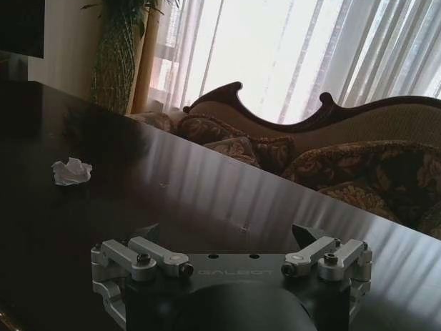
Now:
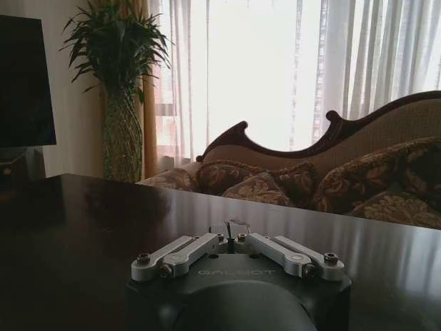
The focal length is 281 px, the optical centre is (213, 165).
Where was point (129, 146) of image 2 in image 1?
[118, 79]
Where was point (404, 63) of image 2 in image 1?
[412, 64]
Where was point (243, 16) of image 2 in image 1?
out of view
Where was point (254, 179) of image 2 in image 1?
[232, 140]
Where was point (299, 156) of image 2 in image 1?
[282, 130]
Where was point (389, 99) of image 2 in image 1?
[388, 95]
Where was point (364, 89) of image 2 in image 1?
[367, 80]
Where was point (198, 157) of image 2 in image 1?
[185, 107]
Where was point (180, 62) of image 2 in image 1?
[191, 5]
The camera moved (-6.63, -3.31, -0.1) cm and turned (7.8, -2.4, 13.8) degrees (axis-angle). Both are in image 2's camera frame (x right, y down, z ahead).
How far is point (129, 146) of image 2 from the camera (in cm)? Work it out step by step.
Match in image 1: (118, 79)
Lens distortion: small
Without the rotation = (118, 79) rotated by (-7.8, 2.4, -13.8) degrees = (121, 142)
Shift in x = 121 - 129 = -8 px, too small to triangulate
Depth: about 221.7 cm
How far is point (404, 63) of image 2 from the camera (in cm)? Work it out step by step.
Match in image 1: (412, 64)
Lens distortion: small
Without the rotation = (412, 64) rotated by (-7.8, 2.4, -13.8) degrees = (395, 59)
Shift in x = 395 - 404 = -9 px, too small to triangulate
Depth: about 190.5 cm
